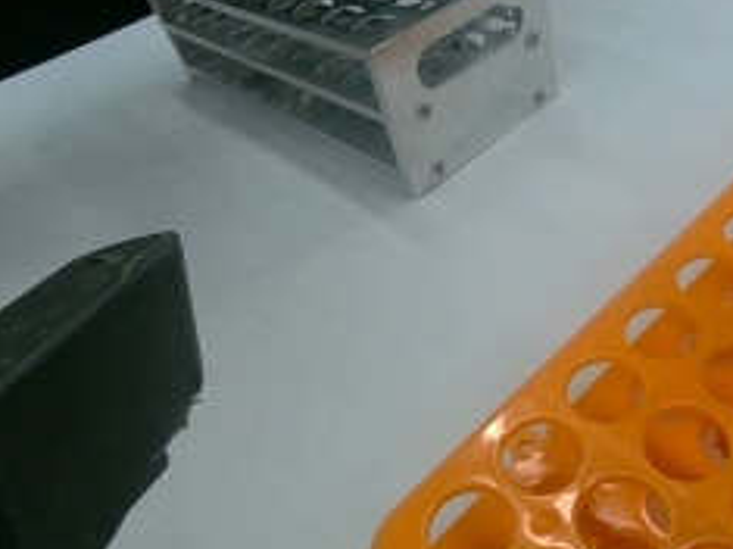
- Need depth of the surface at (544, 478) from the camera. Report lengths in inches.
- 5.9in
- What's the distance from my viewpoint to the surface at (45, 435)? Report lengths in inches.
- 2.6in
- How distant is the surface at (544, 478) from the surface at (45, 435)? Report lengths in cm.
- 11.1cm
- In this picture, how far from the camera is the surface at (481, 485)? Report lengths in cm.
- 14.7cm
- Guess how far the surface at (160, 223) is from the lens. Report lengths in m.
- 0.358m
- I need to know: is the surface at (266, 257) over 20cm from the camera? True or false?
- true
